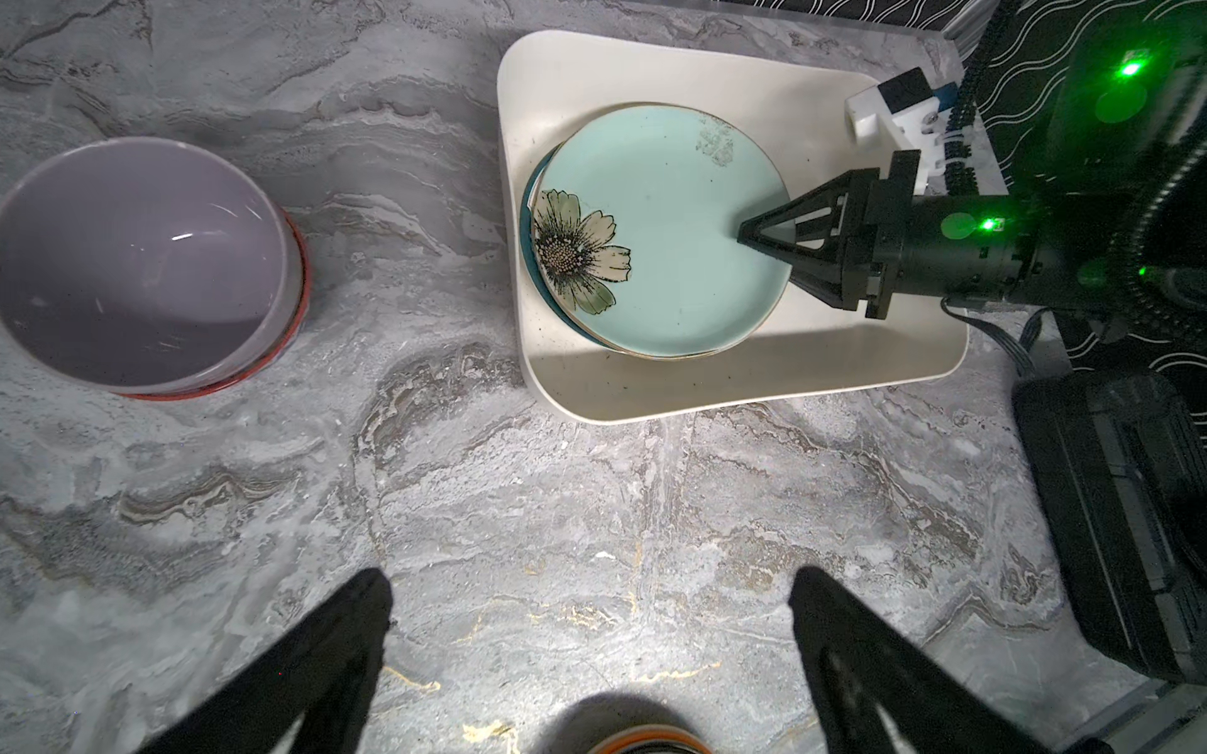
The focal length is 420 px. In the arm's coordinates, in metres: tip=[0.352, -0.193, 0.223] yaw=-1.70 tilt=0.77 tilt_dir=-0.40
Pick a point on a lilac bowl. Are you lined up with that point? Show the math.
Lilac bowl: pixel (136, 261)
Where the gripper would land, going straight down: (512, 519)
Gap right in the picture ≈ -0.211 m
Gap up in the picture ≈ 0.133 m
Picture right, in the arm's axes = (cos(yaw), sin(yaw)) = (cos(-1.70), sin(-1.70)) = (-0.129, -0.992)
Picture up, in the arm's axes = (-sin(yaw), cos(yaw)) = (0.992, -0.129)
Move = gap right * picture right + gap up * picture up = -0.211 * (-0.129, -0.992) + 0.133 * (0.992, -0.129) = (0.159, 0.192) m
New position = tip + move = (0.352, -0.193) + (0.159, 0.192) = (0.511, -0.001) m
Length of the move = sqrt(0.159^2 + 0.192^2) = 0.249 m
Lined up (within 0.02 m)? 0.249 >= 0.02, so no
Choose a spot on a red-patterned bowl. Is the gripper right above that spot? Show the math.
Red-patterned bowl: pixel (275, 342)
Where the gripper would land, going straight down: (512, 519)
Gap right in the picture ≈ -0.132 m
Gap up in the picture ≈ 0.091 m
Picture right, in the arm's axes = (cos(yaw), sin(yaw)) = (cos(-1.70), sin(-1.70)) = (-0.129, -0.992)
Picture up, in the arm's axes = (-sin(yaw), cos(yaw)) = (0.992, -0.129)
Move = gap right * picture right + gap up * picture up = -0.132 * (-0.129, -0.992) + 0.091 * (0.992, -0.129) = (0.107, 0.119) m
New position = tip + move = (0.352, -0.193) + (0.107, 0.119) = (0.459, -0.074) m
Length of the move = sqrt(0.107^2 + 0.119^2) = 0.160 m
Lined up (within 0.02 m)? 0.160 >= 0.02, so no
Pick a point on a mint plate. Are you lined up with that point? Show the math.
Mint plate: pixel (661, 229)
Where the gripper would land, going straight down: (512, 519)
Gap right in the picture ≈ 0.102 m
Gap up in the picture ≈ 0.200 m
Picture right, in the arm's axes = (cos(yaw), sin(yaw)) = (cos(-1.70), sin(-1.70)) = (-0.129, -0.992)
Picture up, in the arm's axes = (-sin(yaw), cos(yaw)) = (0.992, -0.129)
Move = gap right * picture right + gap up * picture up = 0.102 * (-0.129, -0.992) + 0.200 * (0.992, -0.129) = (0.185, -0.127) m
New position = tip + move = (0.352, -0.193) + (0.185, -0.127) = (0.537, -0.320) m
Length of the move = sqrt(0.185^2 + (-0.127)^2) = 0.224 m
Lined up (within 0.02 m)? 0.224 >= 0.02, so no
